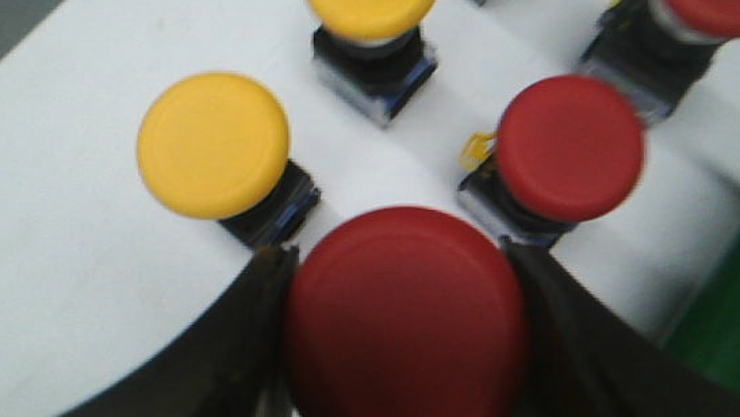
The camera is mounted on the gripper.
> Is a small leftward camera yaw a good way to centre the yellow button at (x=213, y=144)?
yes
> From the camera's viewpoint, on which side of the red button at (x=405, y=331) is the yellow button at (x=213, y=144) located: right or left?
left
> When painting this scene from back to front, would the yellow button at (x=213, y=144) be painted before the red button at (x=405, y=331)?
yes
> Would the yellow button at (x=213, y=144) take up less of the picture if it were relocated to the red button at (x=405, y=331)'s position?
no
